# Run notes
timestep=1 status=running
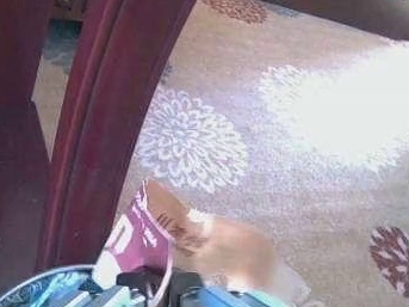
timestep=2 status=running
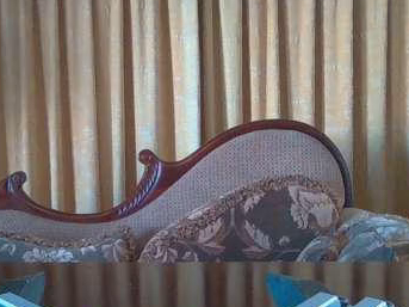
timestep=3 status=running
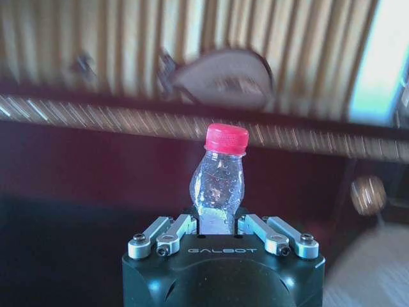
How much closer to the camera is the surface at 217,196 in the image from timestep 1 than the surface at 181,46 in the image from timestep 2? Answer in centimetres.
149.7cm
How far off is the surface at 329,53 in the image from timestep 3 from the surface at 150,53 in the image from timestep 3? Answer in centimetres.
130.6cm
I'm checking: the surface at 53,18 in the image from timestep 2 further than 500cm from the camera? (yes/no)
no
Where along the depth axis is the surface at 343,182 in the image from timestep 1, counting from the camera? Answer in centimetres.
116.7cm
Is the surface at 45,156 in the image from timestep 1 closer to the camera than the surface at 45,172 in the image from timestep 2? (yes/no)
yes
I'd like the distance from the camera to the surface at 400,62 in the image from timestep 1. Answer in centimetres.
197.1cm
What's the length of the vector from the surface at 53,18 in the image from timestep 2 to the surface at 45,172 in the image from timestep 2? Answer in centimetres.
82.7cm
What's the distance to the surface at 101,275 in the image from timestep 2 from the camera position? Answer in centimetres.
67.7cm
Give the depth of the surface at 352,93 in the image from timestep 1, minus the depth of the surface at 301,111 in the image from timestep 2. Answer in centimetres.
-98.0cm
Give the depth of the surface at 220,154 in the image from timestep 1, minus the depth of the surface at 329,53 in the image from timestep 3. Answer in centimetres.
-76.3cm
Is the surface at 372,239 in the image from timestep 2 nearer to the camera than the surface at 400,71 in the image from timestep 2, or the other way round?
the surface at 372,239 in the image from timestep 2
